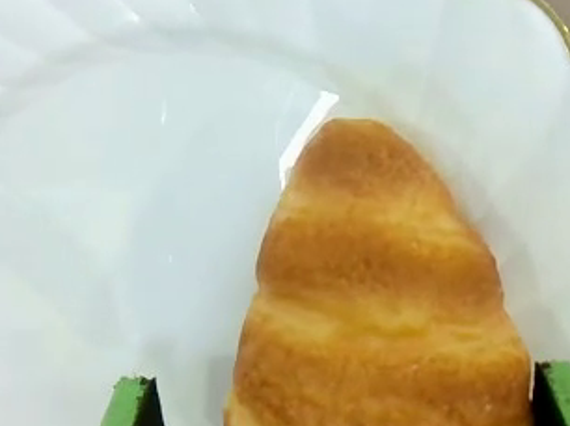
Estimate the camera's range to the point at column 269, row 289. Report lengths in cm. 12.4
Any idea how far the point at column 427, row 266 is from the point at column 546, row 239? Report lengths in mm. 36
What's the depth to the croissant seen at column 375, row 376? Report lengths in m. 0.113
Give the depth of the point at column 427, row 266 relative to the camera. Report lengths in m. 0.121
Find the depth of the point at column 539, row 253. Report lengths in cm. 14.0
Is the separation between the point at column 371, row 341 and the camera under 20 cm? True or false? true
